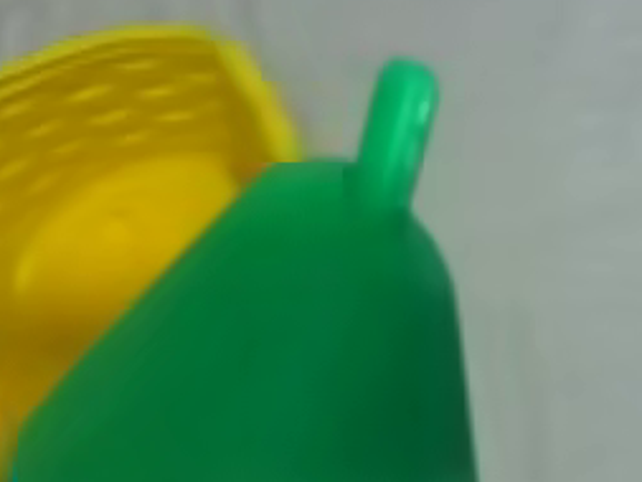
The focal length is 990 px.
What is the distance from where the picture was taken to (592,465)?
0.394 m

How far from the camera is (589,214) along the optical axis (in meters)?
0.416

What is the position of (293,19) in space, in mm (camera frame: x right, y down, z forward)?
(-12, -106, 463)

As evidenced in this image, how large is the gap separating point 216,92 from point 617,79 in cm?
18.0

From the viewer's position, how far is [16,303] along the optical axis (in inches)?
17.45

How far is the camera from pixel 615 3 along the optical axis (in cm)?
43.2

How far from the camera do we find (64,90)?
36.9cm

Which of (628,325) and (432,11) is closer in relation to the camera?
(628,325)

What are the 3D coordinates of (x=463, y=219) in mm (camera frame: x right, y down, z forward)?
(62, -10, 426)

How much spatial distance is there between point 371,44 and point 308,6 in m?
0.038

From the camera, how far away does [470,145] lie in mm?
433

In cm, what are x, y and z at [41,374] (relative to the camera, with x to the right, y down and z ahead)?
(-12.8, 6.1, 43.8)

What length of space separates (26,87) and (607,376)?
0.859 ft

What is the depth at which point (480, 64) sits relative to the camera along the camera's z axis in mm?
439

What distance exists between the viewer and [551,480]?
1.299 ft

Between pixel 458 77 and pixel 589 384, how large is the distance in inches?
5.83

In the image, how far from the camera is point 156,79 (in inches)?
14.81

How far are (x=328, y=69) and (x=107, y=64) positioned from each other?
127mm

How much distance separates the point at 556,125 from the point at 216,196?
0.155 m
